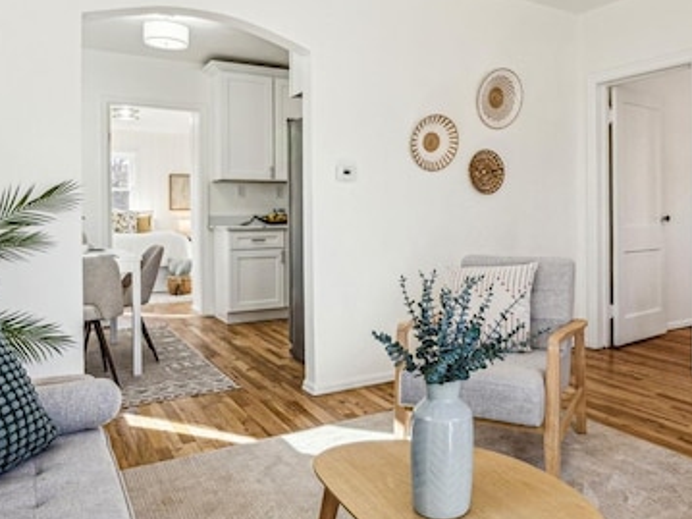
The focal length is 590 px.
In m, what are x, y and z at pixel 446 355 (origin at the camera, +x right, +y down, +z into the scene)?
(0.24, 0.22, 1.37)

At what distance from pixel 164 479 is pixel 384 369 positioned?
164cm

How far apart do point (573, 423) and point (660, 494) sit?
0.68 m

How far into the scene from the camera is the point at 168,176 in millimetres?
10424

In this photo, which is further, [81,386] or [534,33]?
[534,33]

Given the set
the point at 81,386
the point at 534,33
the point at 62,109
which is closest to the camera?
the point at 81,386

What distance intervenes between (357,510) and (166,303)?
258 inches

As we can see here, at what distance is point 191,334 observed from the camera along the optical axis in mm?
5627

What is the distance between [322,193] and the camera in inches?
143

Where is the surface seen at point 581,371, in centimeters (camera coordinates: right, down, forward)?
(110, 52, 267)

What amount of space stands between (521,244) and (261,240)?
2.83m

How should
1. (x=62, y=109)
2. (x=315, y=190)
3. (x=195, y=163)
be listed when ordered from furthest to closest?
(x=195, y=163), (x=315, y=190), (x=62, y=109)

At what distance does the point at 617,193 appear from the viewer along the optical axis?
4502 millimetres

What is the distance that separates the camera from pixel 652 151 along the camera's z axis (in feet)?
15.6

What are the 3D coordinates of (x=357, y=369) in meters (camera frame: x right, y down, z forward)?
(0.09, 0.69, 3.80)

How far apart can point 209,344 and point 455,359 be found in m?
4.10

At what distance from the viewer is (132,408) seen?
11.7 feet

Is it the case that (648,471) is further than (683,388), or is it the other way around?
(683,388)

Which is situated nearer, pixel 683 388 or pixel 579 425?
pixel 579 425

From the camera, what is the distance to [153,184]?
1039 centimetres

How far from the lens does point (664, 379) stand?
3.69 m

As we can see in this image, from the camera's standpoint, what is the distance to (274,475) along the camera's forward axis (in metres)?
2.57

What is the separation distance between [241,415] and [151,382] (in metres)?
1.00
